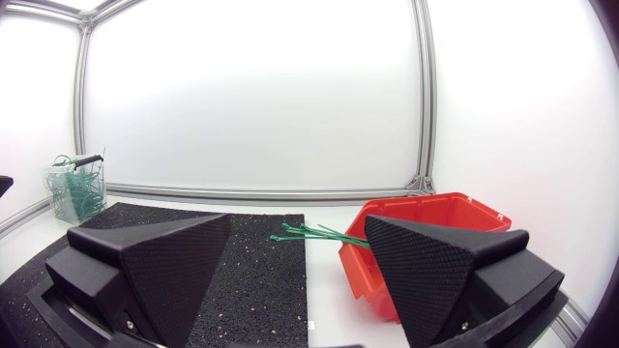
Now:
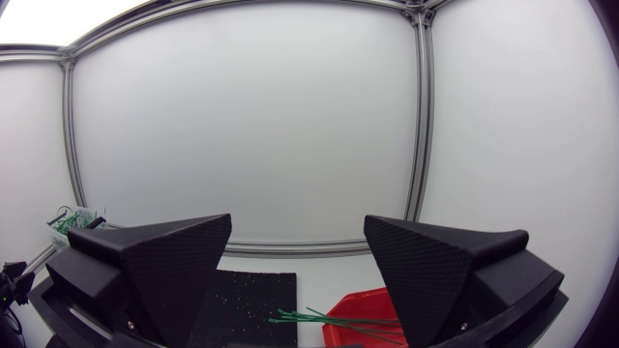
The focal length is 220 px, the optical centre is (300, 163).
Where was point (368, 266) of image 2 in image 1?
hidden
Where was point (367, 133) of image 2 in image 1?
[373, 74]
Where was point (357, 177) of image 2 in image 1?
[366, 117]
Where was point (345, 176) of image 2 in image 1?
[354, 115]
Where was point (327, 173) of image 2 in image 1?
[336, 111]
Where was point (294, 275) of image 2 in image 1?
[302, 216]
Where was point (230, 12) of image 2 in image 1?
out of view
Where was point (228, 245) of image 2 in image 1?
[230, 191]
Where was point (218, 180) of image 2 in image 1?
[224, 120]
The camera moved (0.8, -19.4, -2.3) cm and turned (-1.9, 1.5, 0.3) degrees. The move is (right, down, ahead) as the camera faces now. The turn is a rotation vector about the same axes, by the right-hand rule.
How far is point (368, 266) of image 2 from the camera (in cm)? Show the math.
In image 1: hidden, so can't triangulate
Depth ~ 58.1 cm
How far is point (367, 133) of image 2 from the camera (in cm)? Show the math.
In image 1: (373, 74)
Lens distortion: too large to triangulate
Depth ~ 59.3 cm
